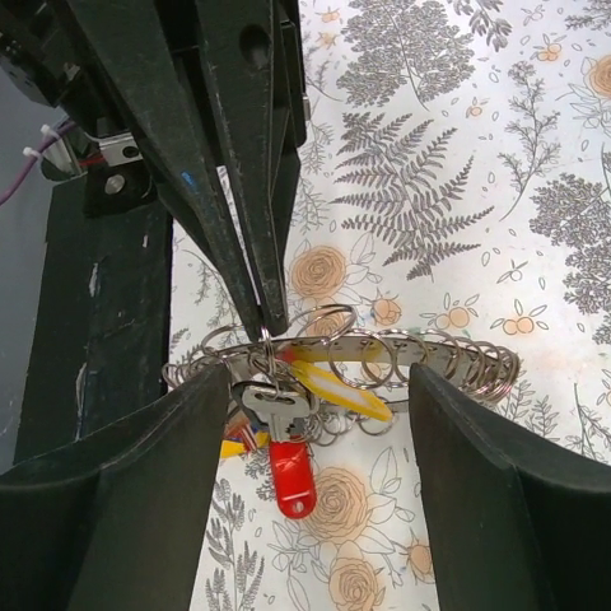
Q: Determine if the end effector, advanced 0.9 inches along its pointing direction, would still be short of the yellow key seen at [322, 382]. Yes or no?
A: no
